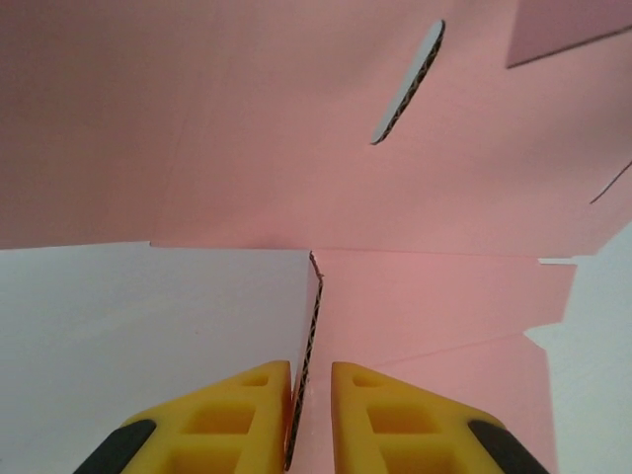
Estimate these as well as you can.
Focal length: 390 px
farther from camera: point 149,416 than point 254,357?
no
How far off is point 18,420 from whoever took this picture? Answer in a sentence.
Along the camera's viewing axis, point 18,420 is 170 mm out.
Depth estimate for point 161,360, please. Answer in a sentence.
By my estimate, point 161,360 is 193 mm from the camera.
